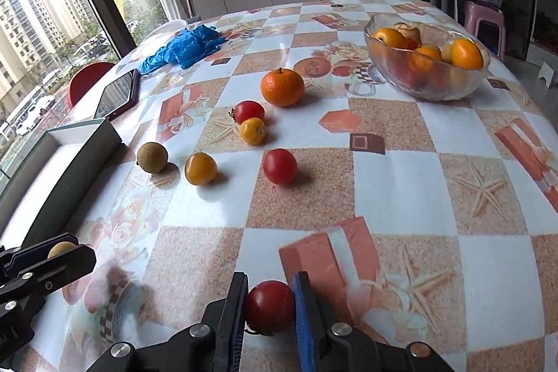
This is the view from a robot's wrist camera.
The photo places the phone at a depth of 327 mm.
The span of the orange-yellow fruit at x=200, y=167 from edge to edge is 23 mm.
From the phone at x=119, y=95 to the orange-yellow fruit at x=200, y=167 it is 284 mm.
